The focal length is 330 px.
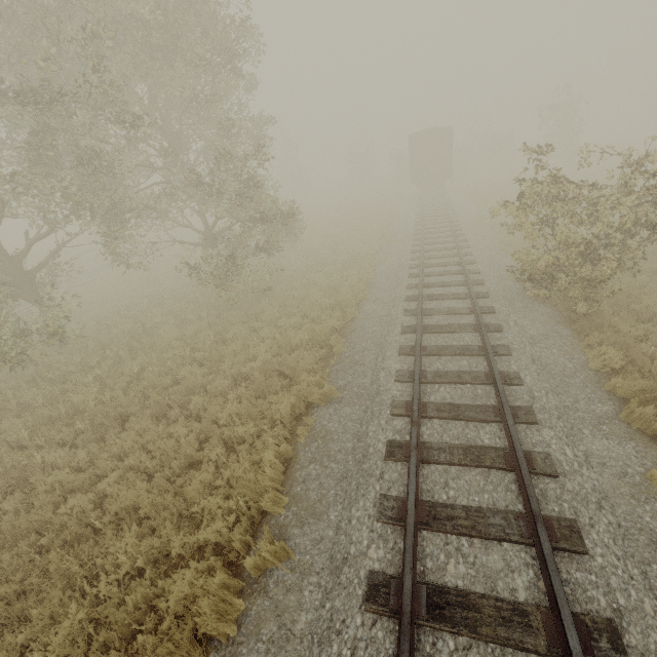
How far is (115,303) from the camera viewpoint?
16938 millimetres

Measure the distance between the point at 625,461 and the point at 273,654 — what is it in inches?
216

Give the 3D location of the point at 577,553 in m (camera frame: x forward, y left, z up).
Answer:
(3.90, -2.95, -2.67)

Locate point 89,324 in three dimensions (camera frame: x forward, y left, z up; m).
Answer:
(13.96, 10.14, 0.15)

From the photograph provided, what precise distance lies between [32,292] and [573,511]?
16330mm

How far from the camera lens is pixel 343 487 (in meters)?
5.34

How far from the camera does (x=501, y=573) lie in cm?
385

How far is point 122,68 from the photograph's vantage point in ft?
35.6

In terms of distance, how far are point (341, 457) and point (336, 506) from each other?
921 mm

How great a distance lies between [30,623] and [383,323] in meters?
8.98

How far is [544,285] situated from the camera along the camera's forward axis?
403 inches

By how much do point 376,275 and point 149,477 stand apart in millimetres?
10565

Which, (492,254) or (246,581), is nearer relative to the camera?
(246,581)

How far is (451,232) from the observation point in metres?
17.0

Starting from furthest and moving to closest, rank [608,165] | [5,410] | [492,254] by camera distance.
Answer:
[608,165], [492,254], [5,410]

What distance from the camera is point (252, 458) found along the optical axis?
257 inches

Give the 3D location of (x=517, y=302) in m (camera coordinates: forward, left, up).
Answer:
(9.73, -5.61, 0.78)

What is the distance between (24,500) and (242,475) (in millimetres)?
4825

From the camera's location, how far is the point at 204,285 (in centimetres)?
1234

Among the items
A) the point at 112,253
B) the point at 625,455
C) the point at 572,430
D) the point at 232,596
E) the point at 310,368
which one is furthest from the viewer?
the point at 112,253

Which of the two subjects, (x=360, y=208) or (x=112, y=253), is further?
(x=360, y=208)

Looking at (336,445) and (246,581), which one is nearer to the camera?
(246,581)

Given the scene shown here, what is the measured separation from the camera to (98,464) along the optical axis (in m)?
6.97
